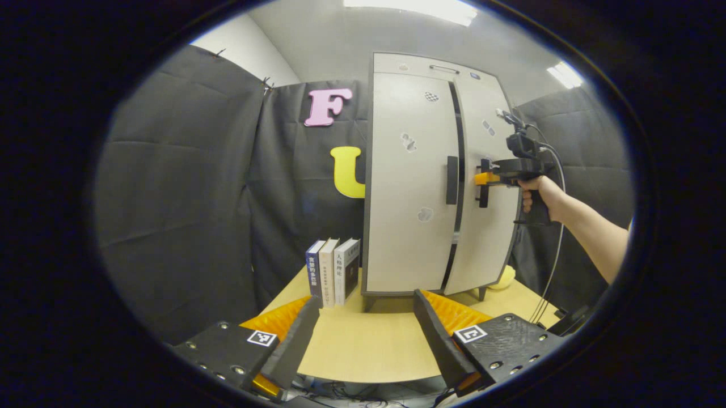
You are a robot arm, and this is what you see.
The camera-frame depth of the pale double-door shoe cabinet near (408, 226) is 523 millimeters.
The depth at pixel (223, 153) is 710 millimeters.
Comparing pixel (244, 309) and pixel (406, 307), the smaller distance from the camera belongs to pixel (406, 307).
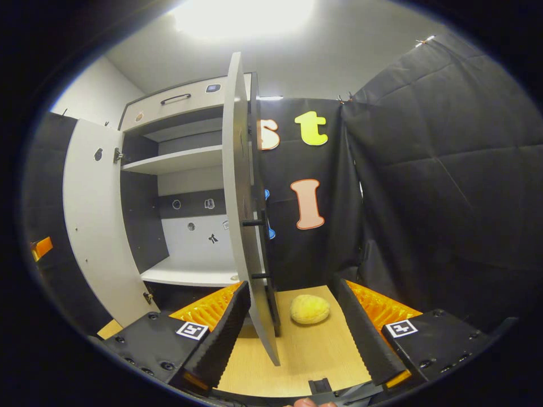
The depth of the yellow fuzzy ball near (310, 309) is 566 millimeters.
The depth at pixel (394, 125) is 550 millimeters.
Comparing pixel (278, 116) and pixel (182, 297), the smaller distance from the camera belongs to pixel (182, 297).
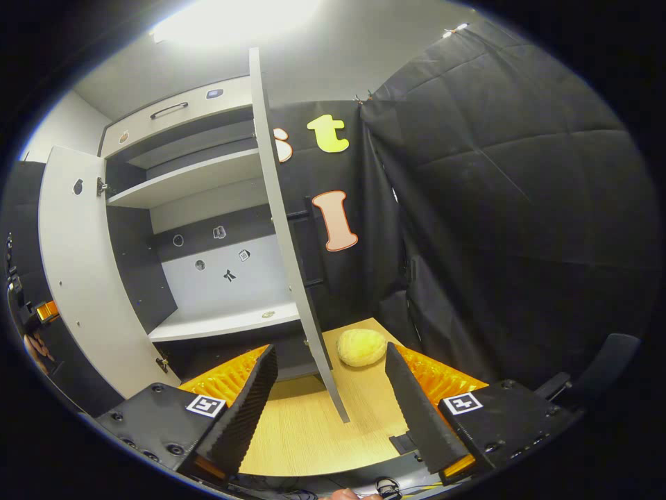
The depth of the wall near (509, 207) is 467 millimeters.
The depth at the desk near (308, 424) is 427 millimeters.
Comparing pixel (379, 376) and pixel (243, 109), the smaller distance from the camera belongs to pixel (243, 109).
